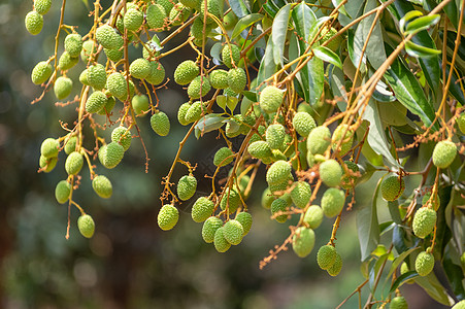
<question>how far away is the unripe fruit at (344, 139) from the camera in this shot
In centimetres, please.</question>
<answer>75.9 cm</answer>
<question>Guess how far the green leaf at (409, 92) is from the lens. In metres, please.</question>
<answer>0.824 m</answer>
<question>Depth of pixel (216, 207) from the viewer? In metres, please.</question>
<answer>0.966 m</answer>
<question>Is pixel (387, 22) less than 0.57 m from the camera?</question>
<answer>No</answer>
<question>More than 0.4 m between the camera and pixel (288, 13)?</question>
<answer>Yes</answer>
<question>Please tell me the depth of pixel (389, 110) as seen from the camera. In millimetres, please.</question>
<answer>942 mm</answer>
